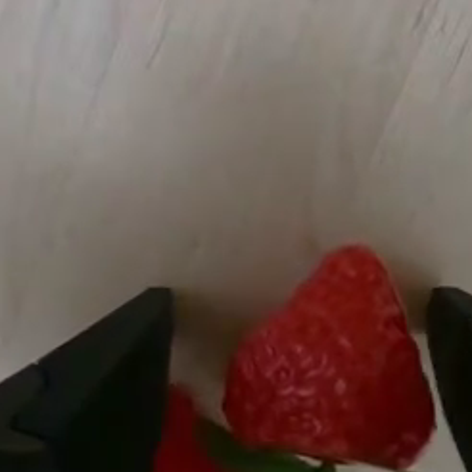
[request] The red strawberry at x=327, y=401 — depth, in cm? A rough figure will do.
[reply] ~8 cm
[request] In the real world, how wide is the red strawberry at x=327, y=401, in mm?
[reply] ~24 mm
